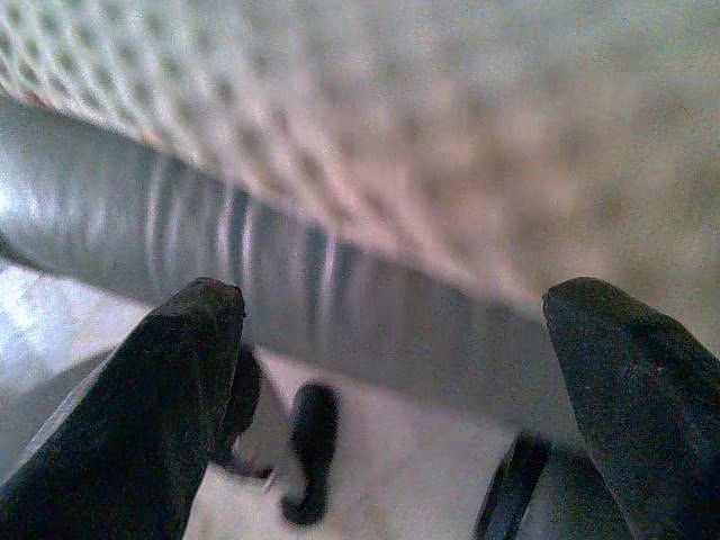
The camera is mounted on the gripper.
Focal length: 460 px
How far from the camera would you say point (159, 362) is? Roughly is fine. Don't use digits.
Six centimetres
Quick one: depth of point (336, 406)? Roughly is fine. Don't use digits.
Sixty-seven centimetres
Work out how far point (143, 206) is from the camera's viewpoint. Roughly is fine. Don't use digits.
Twenty-two centimetres
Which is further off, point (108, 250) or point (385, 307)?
Point (108, 250)
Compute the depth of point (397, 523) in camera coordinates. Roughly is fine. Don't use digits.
Sixty-two centimetres
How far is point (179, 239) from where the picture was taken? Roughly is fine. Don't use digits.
Twenty-two centimetres
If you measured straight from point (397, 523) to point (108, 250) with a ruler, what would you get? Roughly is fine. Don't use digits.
Fifty-six centimetres
